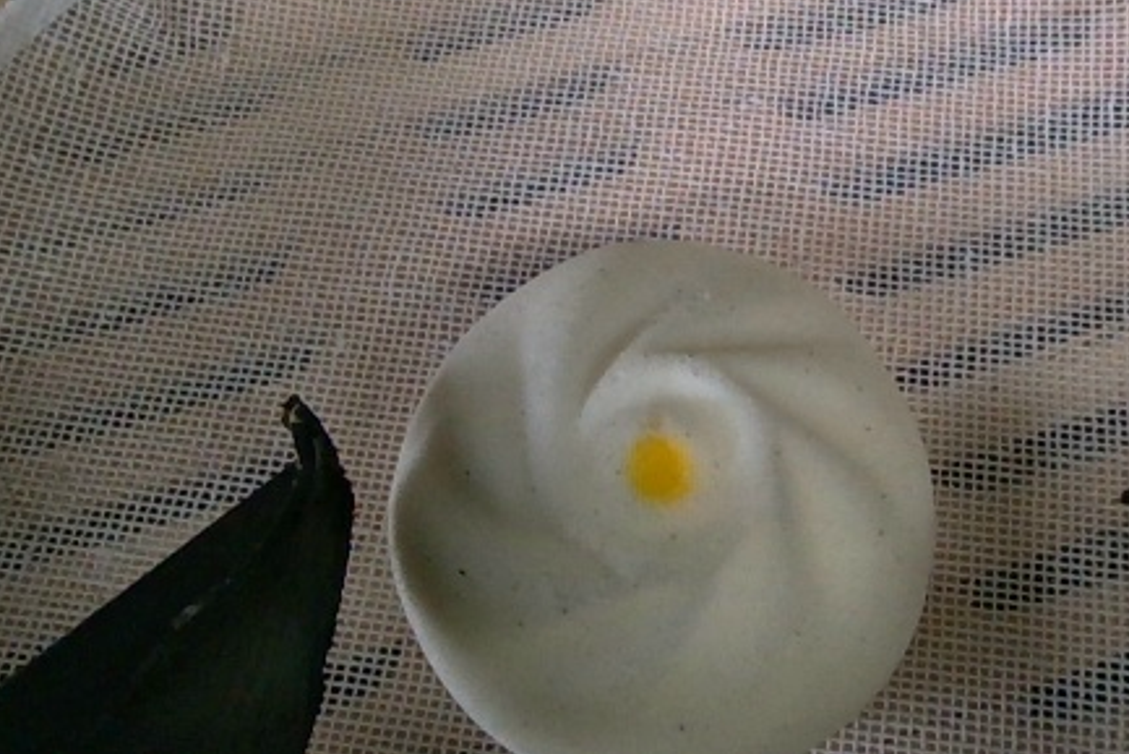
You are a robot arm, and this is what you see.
The small cream-white bun has a width of fifty millimetres.
